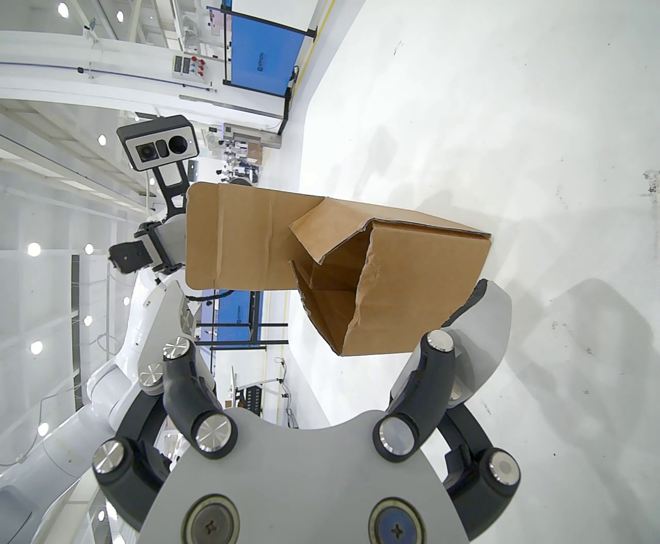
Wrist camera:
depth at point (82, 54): 9.9ft
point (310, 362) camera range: 1.6ft
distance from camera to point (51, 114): 10.5ft
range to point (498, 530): 0.4ft
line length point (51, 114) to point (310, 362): 16.6ft
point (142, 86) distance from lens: 10.8ft
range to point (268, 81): 11.2ft
